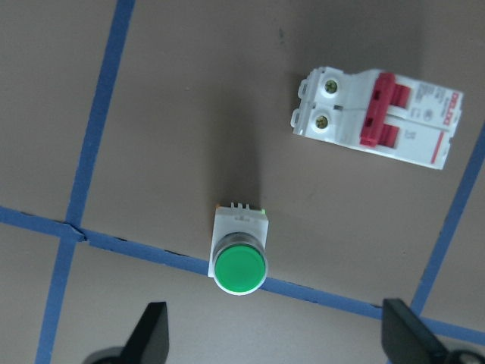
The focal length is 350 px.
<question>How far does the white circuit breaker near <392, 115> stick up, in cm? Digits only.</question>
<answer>7</answer>
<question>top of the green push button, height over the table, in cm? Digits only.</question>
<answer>6</answer>
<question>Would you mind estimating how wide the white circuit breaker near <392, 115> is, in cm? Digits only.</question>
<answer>3</answer>
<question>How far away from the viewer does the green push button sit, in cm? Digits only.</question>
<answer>17</answer>
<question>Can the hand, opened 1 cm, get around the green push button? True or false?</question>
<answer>false</answer>
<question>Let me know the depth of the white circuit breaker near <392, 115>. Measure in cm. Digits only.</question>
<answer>15</answer>
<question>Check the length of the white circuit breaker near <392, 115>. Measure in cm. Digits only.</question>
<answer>9</answer>
